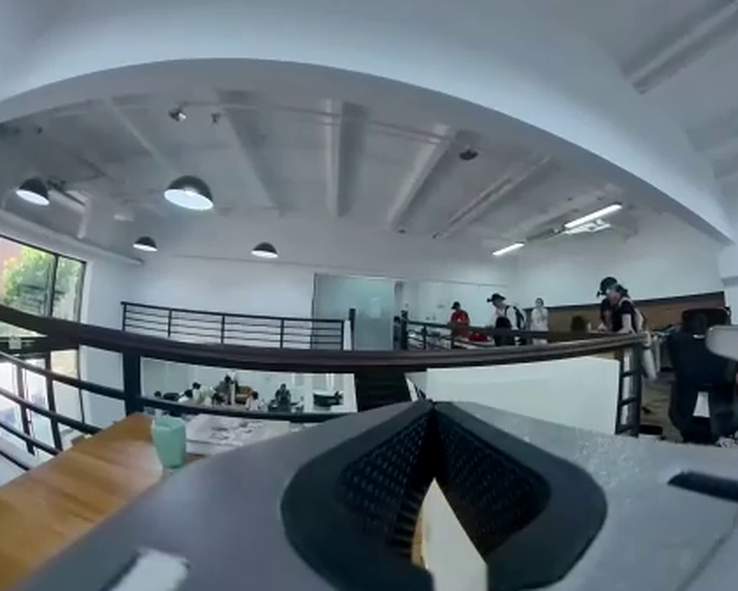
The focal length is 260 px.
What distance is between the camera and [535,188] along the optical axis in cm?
416.1

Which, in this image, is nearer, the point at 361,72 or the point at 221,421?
the point at 221,421

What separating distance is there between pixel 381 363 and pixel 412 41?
5.400 ft

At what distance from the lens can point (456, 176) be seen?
14.778ft

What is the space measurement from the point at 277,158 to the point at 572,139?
4.800 m

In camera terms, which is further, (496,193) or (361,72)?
(496,193)

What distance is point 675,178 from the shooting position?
1.346m

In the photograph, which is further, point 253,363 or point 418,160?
point 418,160

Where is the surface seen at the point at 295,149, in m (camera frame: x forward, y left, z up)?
(4.324, 1.381, 2.499)

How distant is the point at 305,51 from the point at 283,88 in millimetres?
221

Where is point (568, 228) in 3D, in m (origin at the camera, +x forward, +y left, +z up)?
(4.301, -4.056, 1.363)

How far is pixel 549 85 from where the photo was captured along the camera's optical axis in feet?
3.895

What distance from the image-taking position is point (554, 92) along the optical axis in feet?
3.885

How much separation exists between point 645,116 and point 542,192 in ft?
9.604

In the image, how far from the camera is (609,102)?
1.288 metres

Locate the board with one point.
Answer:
(535, 391)

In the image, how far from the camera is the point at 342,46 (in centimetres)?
101.6

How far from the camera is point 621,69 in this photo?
1.399 meters
